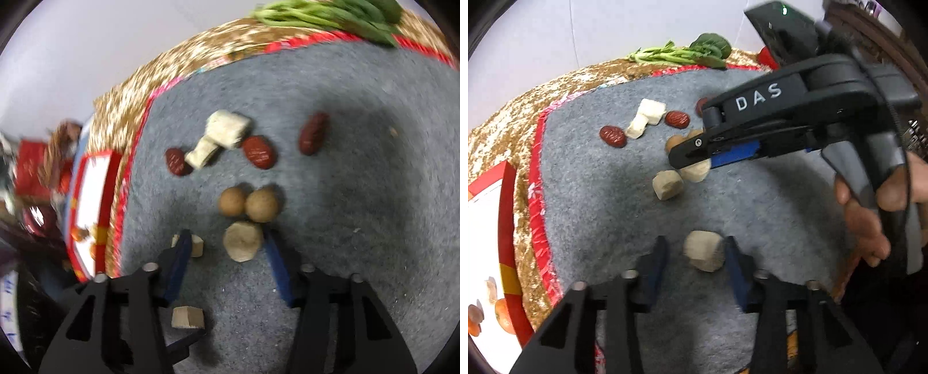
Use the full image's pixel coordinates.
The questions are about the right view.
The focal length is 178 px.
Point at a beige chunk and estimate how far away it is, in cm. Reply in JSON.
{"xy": [704, 254], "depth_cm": 11.4}
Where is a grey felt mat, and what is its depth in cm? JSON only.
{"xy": [597, 201], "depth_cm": 13.0}
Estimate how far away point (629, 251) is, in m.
0.118
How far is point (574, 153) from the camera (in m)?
0.142
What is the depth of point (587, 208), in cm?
12.5
